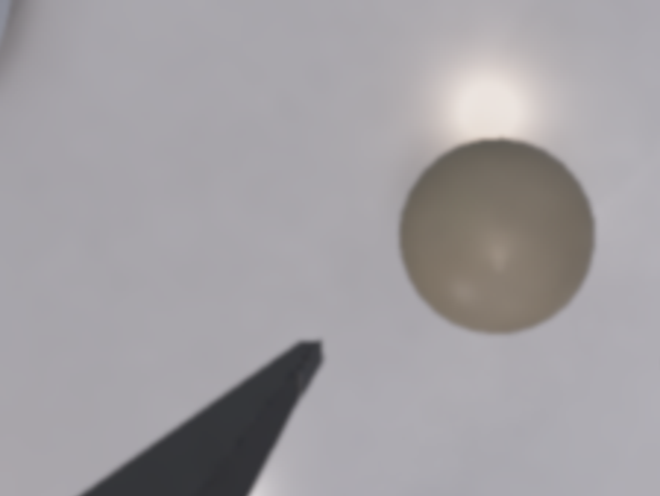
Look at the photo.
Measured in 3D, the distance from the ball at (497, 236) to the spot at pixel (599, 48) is 10 centimeters.
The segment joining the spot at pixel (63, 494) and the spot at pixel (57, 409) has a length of 7 centimeters.
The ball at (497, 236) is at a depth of 16 centimeters.
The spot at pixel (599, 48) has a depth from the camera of 20 centimeters.
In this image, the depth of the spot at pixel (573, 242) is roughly 16 centimeters.
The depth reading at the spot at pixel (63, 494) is 34 centimeters.
